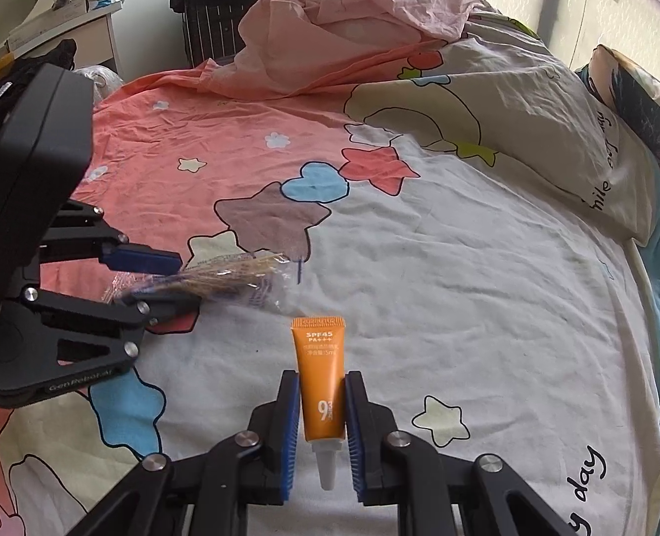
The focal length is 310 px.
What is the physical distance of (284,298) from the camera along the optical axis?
0.612 feet

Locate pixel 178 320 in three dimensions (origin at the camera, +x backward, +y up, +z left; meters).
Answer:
(-0.173, -0.031, 0.095)

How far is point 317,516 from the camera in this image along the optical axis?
0.351 ft

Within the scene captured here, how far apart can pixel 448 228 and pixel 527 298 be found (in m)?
0.085

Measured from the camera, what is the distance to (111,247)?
14.4 centimetres

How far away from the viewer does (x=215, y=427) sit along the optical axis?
133 millimetres

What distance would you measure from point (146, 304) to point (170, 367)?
0.134 ft

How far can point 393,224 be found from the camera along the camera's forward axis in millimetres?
235

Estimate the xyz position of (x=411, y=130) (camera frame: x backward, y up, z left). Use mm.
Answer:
(-350, 176, -103)

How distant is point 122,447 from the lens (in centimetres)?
12.0

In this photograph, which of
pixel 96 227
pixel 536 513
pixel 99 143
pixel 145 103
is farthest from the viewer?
pixel 145 103

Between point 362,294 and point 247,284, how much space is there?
0.074 m

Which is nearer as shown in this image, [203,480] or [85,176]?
[203,480]

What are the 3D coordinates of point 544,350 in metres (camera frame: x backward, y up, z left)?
(-0.169, -0.053, -0.151)

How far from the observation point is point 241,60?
387 mm

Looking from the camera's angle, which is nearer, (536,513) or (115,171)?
(536,513)

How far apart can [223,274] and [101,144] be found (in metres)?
0.356

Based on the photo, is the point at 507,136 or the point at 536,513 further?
the point at 507,136

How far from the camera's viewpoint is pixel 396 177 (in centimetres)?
27.6

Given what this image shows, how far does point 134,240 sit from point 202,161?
11.9 cm

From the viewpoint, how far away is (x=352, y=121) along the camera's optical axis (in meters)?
0.346

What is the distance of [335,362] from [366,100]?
1.219ft

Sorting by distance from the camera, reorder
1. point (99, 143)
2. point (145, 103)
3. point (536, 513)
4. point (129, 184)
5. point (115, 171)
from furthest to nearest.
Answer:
1. point (145, 103)
2. point (99, 143)
3. point (115, 171)
4. point (129, 184)
5. point (536, 513)
